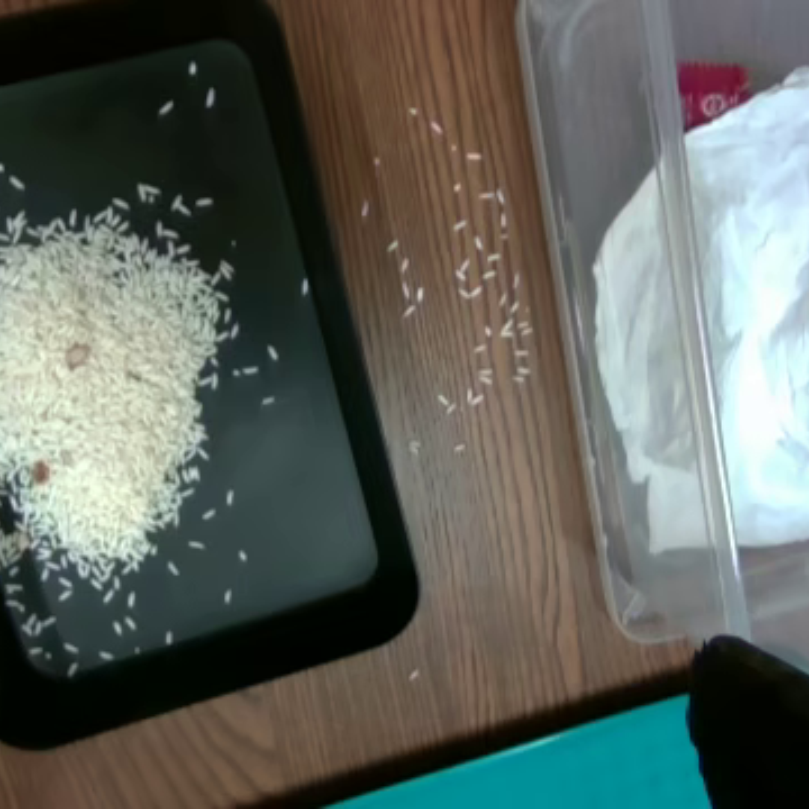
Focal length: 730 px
how far do I still have to push forward to be even with the black tray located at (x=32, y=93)
In cm, please. Format: JSON
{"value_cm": 24.5}
Teleop question: on the wrist feed, do I drive up or down to aim at the black tray? Format: JSON
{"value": "up"}
Say how the jaws should travel, in their own frame, to arrive at the red wrapper. In cm, please. Format: JSON Count right and up and forward as positive.
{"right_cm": 14.7, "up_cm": 6.2, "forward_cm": 24.9}
lateral offset of the black tray from the gripper fingers? In cm, please. Format: JSON Count right as positive.
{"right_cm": -12.6}
